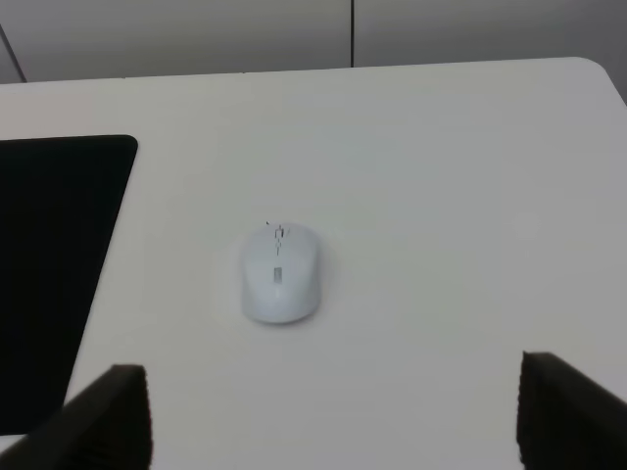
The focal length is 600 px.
Tell me which way, left or right, the TCP should go for the small white oval computer mouse at x=279, y=279.
Options: left | right
Answer: left
What's the approach distance from the fingertips to the small white oval computer mouse at x=279, y=279?
Options: 47 mm | 157 mm | 85 mm | 287 mm
Answer: 287 mm
